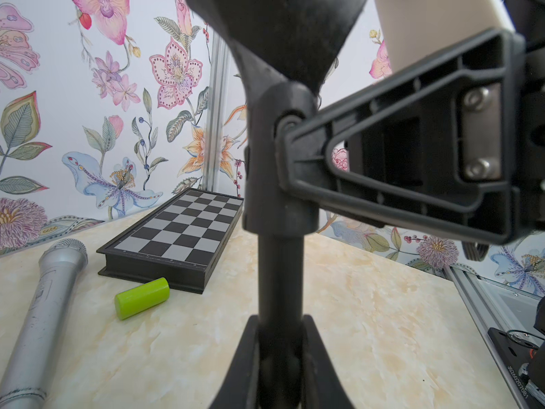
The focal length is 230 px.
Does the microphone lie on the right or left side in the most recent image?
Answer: left
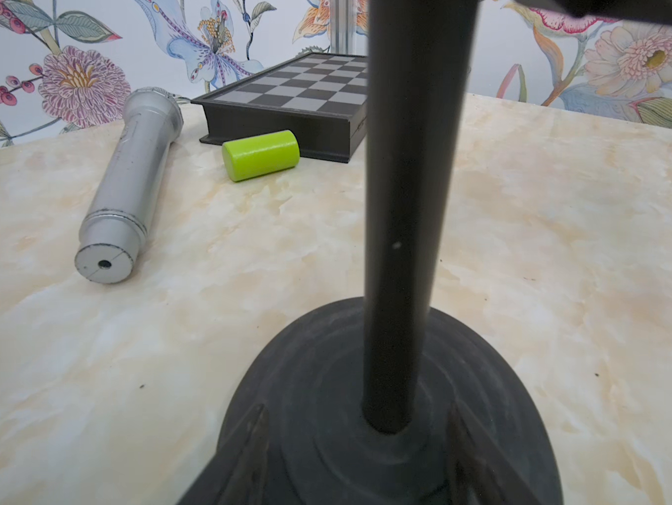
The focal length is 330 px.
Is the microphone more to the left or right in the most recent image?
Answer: left
